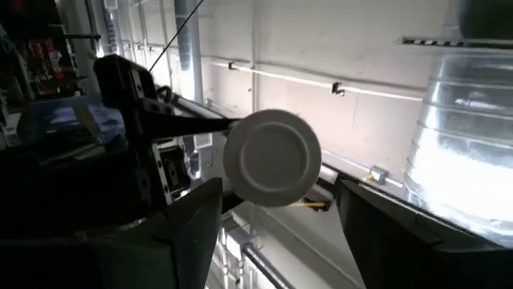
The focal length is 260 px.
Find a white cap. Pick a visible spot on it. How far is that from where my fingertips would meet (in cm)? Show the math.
Where the fingertips would meet: pixel (281, 190), depth ≈ 10.9 cm
White cap: pixel (271, 157), depth ≈ 11.4 cm
Forward = object depth − fingertip depth = 11.4 − 10.9 = 0.5 cm
Right of the fingertips ≈ -0.4 cm
Down from the fingertips ≈ -1.3 cm
Distance = √(forward² + right² + down²) = √(0.5² + (-0.4)² + (-1.3)²) = 1.4 cm
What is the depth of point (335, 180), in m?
1.487
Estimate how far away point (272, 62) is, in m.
2.629
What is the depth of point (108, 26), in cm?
408.5
